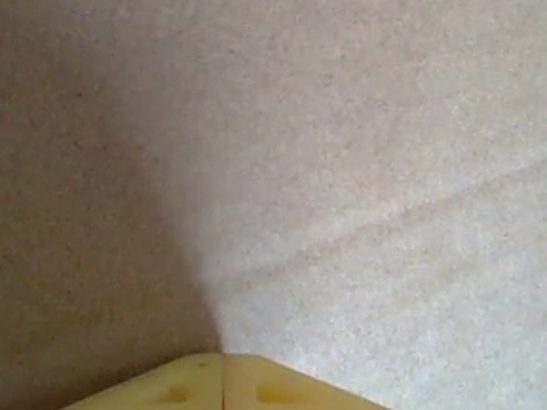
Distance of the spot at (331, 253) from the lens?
about 11.3cm
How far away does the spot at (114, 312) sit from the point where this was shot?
about 8.9cm
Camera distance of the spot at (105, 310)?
about 8.8cm
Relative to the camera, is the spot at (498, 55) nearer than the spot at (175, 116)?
no
